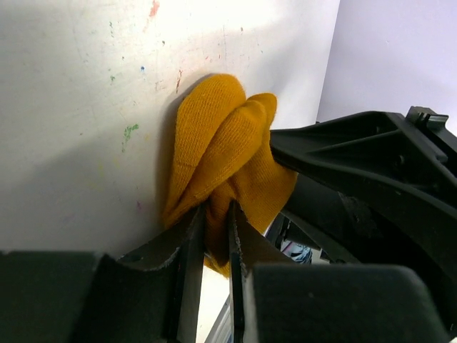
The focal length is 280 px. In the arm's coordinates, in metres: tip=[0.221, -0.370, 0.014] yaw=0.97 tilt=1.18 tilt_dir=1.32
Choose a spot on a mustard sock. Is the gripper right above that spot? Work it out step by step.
Mustard sock: pixel (224, 163)
Spot straight below the gripper: (216, 206)
Error right in the image ≈ -0.012 m, after correcting for the viewing angle (in raw pixels, the point is right of the landing spot)
Error up in the image ≈ 0.035 m
Image right, in the arm's axes = (cos(yaw), sin(yaw)) = (cos(0.97), sin(0.97)) = (0.565, 0.825)
Image up, in the arm's axes = (-sin(yaw), cos(yaw)) = (-0.825, 0.565)
Move = error right × image right + error up × image up = -0.012 × (0.565, 0.825) + 0.035 × (-0.825, 0.565) = (-0.036, 0.010) m
Goal = tip + move = (0.221, -0.370) + (-0.036, 0.010) = (0.185, -0.360) m
Distance to move = √((-0.036)² + 0.010²) = 0.037 m
Lined up (within 0.02 m)? 0.037 ≥ 0.02, so no
